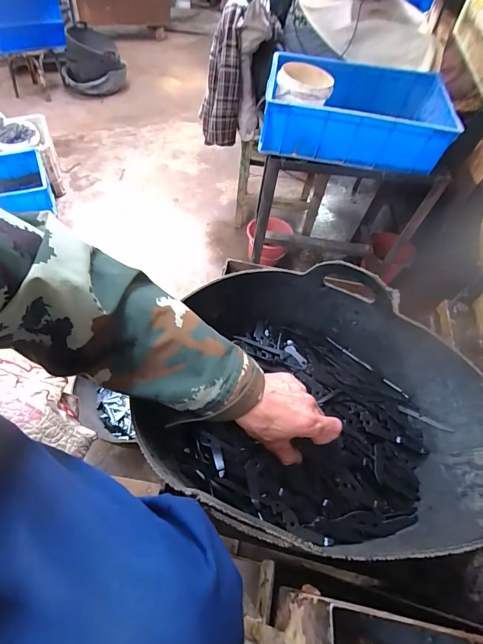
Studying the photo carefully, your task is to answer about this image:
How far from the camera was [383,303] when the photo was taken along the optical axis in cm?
52.0

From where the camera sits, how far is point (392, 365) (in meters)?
0.555

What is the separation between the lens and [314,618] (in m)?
0.268

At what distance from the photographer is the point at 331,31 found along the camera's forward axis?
1.201 meters

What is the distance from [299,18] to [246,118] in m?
0.351

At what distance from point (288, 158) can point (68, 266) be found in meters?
0.974

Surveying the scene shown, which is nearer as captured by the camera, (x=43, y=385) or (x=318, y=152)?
(x=43, y=385)

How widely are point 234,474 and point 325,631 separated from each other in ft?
0.650

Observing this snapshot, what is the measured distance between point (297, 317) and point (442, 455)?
27.3cm

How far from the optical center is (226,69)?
4.128 feet

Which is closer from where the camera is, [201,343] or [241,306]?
[201,343]

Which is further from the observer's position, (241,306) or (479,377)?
(241,306)

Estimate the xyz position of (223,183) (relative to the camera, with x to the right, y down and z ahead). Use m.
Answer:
(-0.135, -0.856, 2.174)

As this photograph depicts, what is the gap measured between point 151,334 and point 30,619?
0.736 ft

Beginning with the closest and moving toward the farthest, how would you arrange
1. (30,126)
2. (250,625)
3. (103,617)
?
1. (103,617)
2. (250,625)
3. (30,126)

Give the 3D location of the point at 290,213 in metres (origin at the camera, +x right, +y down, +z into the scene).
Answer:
(0.264, -0.627, 2.070)

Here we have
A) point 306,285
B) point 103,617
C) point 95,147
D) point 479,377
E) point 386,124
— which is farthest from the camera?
point 95,147

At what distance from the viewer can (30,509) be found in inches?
8.80

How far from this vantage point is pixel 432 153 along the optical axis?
104.3 cm

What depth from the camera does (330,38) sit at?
1.216m

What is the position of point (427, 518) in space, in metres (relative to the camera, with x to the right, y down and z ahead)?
(0.216, 0.235, 0.428)

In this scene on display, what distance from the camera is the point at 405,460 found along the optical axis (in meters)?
0.497

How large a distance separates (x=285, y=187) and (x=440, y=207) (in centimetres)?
87.6
